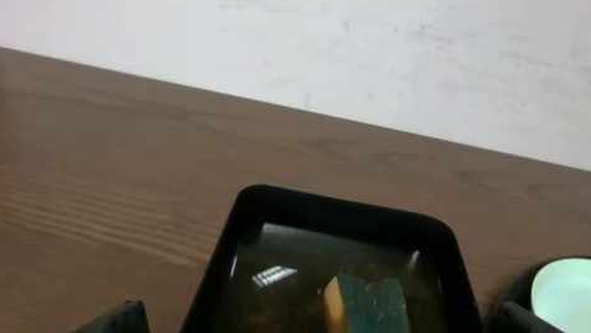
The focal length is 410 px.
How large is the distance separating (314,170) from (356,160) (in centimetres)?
6.7

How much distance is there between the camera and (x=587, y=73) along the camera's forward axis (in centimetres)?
52.1

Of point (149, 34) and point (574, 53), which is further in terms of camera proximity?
point (149, 34)

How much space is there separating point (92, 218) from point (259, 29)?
335 millimetres

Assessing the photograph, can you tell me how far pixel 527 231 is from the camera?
0.42 meters

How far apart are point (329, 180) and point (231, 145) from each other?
12.6 cm

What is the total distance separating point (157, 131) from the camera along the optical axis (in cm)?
49.7

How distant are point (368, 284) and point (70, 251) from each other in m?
0.23

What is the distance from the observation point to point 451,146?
58.3 cm

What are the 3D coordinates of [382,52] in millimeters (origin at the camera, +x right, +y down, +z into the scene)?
(118, -154, 551)

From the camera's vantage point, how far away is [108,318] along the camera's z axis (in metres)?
0.08

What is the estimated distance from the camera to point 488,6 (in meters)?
0.50

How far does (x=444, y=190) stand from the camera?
0.47 metres

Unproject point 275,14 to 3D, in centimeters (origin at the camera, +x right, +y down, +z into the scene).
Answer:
(-2.6, -20.1, 55.0)

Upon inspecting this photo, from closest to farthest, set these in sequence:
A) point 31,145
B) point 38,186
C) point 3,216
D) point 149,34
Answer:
1. point 3,216
2. point 38,186
3. point 31,145
4. point 149,34

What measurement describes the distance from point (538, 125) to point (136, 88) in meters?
0.58

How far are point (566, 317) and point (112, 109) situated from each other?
535mm

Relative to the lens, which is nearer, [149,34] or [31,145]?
[31,145]

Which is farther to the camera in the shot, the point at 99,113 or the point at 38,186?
the point at 99,113

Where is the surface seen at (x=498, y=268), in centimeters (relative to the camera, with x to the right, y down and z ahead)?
(19.1, 9.6, 36.8)

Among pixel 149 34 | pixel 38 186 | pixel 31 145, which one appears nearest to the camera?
pixel 38 186

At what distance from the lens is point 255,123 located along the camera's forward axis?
0.55 metres

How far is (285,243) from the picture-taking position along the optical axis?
0.35 metres
